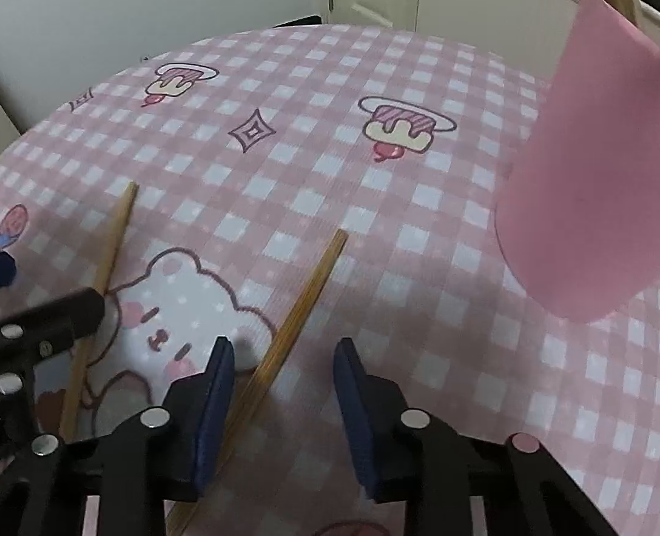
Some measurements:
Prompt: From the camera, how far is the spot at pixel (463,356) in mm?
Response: around 129 millimeters

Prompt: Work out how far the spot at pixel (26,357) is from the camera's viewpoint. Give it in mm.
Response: around 82 millimeters

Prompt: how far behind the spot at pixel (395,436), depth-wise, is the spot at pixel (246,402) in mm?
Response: around 43 millimeters

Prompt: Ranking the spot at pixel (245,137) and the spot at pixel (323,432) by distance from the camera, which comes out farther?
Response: the spot at pixel (245,137)

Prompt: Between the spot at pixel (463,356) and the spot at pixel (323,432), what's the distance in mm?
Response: around 57 millimeters

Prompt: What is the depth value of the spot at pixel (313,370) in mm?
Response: around 128 millimeters

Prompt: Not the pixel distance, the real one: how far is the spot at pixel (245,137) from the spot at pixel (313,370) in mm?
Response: around 123 millimeters

